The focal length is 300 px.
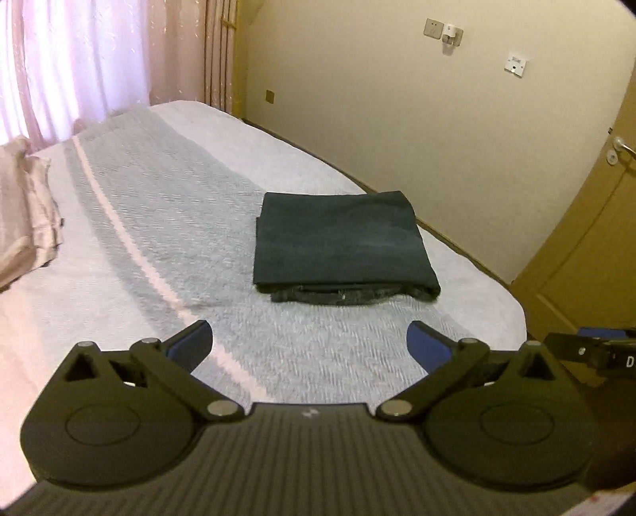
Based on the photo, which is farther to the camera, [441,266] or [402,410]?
[441,266]

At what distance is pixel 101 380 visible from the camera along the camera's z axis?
0.202 ft

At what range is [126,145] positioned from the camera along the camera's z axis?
29.70 inches

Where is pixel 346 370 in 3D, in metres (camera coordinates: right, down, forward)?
(0.040, 0.154, 0.418)

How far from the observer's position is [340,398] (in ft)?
1.276

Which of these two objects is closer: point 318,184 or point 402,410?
point 402,410

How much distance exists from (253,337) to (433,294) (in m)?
0.321

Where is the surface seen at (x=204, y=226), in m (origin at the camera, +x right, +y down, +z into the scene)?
(-0.234, -0.081, 0.575)

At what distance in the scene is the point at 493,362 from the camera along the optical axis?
0.259ft

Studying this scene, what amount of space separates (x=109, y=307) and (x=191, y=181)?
1.231 ft

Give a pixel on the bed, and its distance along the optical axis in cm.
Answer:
(167, 222), 56.9 cm

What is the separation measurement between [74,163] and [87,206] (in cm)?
30.5

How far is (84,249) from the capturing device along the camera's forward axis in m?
0.501

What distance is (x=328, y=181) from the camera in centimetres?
70.2

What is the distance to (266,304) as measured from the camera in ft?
1.557

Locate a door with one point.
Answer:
(588, 254)

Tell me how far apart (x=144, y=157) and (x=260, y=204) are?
1.433ft

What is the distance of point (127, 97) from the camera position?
111.1 centimetres

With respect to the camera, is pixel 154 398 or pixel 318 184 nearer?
pixel 154 398

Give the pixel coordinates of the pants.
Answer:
(342, 242)
